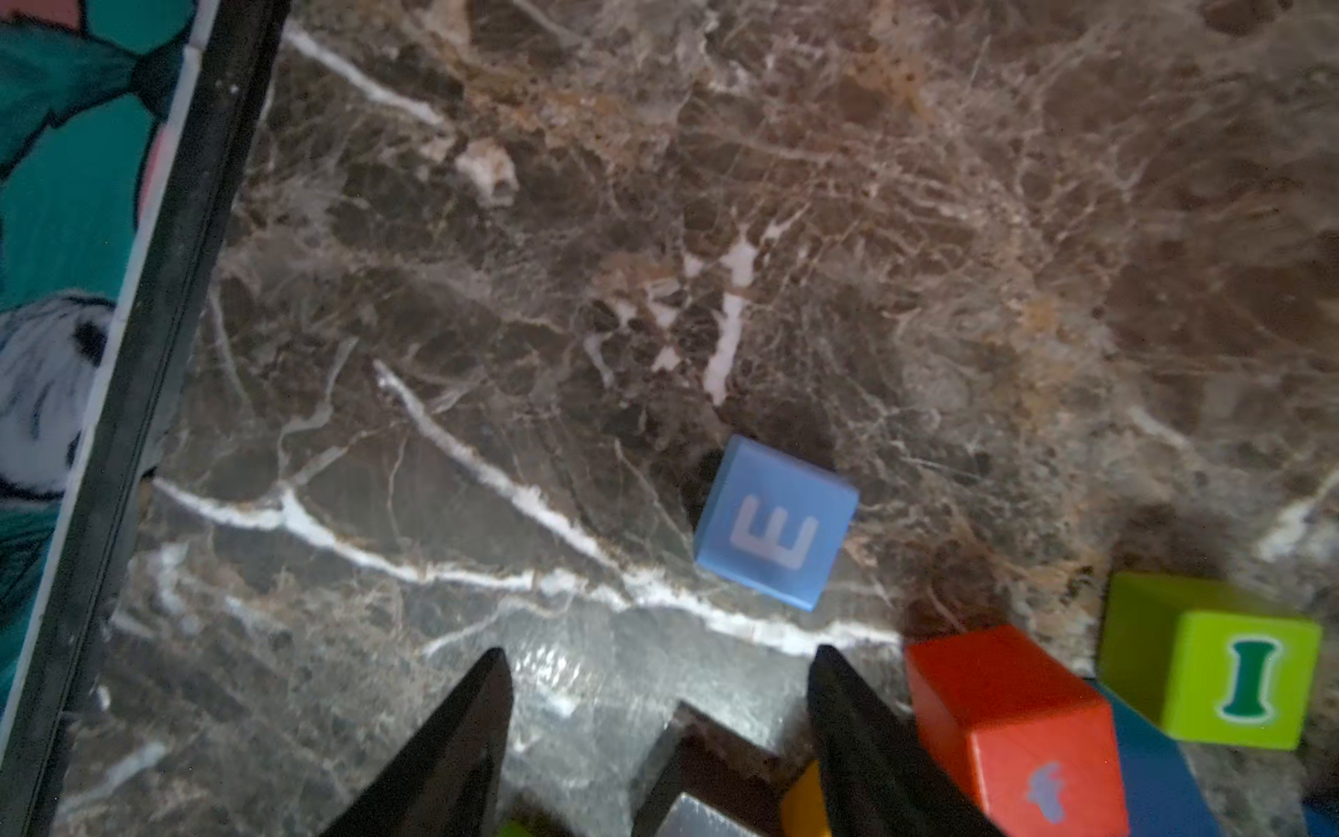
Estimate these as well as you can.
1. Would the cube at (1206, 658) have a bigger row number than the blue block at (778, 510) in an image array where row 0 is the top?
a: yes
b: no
a
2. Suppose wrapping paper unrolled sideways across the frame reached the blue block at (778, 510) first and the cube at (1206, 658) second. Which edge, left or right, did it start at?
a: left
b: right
a
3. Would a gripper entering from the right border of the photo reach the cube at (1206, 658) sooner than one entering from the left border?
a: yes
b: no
a
